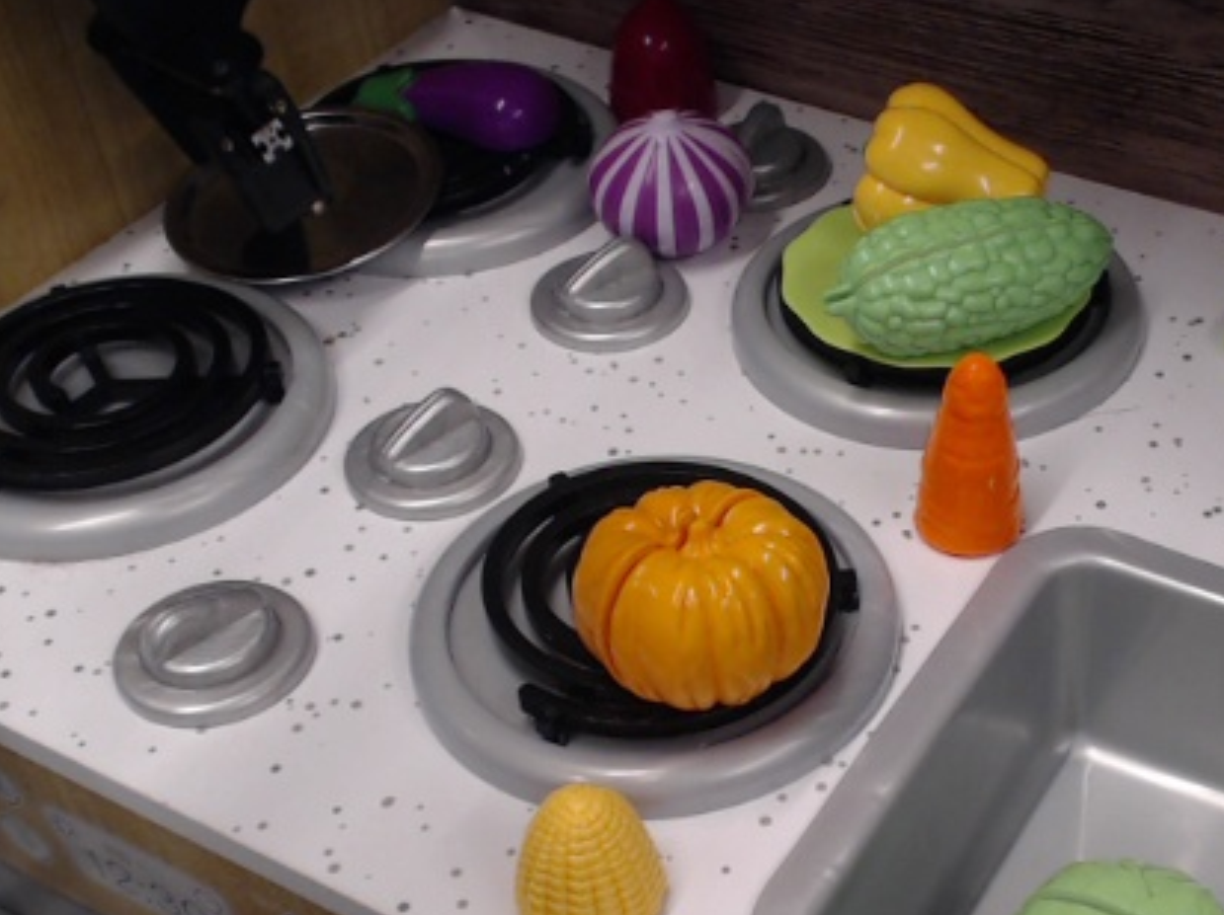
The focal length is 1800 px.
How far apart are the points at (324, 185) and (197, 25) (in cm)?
6.2
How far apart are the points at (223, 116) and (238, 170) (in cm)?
1.9
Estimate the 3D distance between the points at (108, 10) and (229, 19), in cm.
3.6
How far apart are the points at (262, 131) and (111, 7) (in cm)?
5.5
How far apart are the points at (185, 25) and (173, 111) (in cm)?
6.5
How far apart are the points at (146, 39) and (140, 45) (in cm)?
0.7
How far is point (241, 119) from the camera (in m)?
0.538
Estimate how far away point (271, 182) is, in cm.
56.7
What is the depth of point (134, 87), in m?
0.585
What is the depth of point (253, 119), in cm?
54.0
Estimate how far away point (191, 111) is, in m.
0.603
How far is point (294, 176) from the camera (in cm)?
57.2
